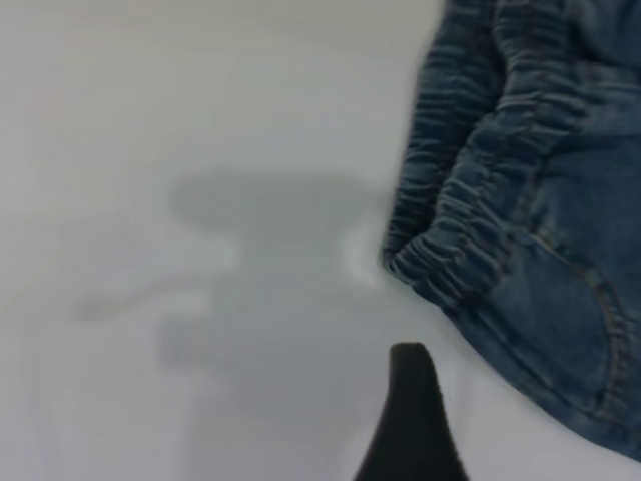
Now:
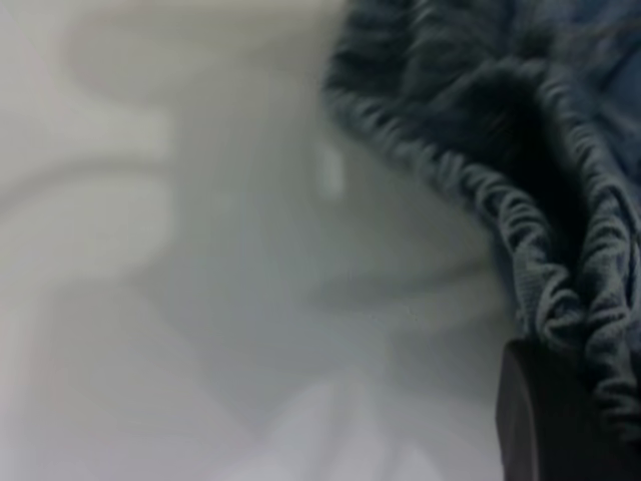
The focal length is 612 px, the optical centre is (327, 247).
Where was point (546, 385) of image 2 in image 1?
on the gripper
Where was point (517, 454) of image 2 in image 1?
on the gripper
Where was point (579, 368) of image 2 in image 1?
on the gripper
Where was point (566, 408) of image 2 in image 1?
on the gripper
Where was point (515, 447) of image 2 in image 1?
on the gripper
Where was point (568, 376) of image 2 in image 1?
on the gripper
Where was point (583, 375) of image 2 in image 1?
on the gripper
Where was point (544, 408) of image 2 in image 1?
on the gripper
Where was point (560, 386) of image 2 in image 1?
on the gripper
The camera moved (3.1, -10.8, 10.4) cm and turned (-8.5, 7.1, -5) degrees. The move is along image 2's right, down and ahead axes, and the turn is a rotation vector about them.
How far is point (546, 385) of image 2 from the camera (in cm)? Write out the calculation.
Match in image 1: it moves with the camera, so can't triangulate
Depth by eye ≈ 10.7 cm
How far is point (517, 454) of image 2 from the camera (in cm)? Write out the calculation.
Match in image 1: it moves with the camera, so can't triangulate
Depth by eye ≈ 11.4 cm
